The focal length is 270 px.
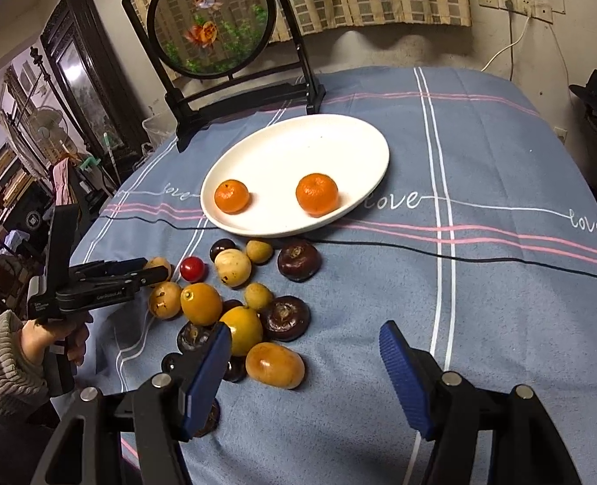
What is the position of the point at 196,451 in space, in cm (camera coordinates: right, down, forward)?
(-9.0, 17.8, 16.9)

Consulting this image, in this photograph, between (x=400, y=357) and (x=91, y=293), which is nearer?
(x=400, y=357)

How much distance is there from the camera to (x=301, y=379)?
0.185m

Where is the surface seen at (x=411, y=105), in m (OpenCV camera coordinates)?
(0.192, -0.240, 0.393)

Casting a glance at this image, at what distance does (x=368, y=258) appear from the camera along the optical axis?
246 millimetres

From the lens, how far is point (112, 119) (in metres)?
1.252

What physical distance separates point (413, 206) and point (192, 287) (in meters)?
0.235

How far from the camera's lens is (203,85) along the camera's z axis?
4.053 ft

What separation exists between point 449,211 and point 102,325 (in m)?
0.466

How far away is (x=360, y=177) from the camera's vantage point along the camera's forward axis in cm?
32.0

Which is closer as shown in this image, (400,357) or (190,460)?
(400,357)

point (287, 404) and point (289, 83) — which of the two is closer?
point (287, 404)

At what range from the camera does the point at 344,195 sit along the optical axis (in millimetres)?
309

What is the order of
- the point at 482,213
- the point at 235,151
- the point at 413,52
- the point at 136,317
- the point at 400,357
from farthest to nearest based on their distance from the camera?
the point at 413,52, the point at 235,151, the point at 136,317, the point at 482,213, the point at 400,357

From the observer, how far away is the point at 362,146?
0.348 meters

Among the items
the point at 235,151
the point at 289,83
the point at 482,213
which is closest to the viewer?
the point at 482,213

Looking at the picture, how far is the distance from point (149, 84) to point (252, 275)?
66.21 inches

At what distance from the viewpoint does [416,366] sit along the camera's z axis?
79 millimetres

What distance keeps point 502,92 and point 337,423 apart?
605 mm

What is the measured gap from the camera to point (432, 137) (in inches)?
12.84

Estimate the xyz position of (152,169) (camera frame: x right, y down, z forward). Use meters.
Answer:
(-0.357, -0.182, 0.573)

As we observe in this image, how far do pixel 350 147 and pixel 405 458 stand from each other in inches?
14.46

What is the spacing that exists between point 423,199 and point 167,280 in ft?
1.066
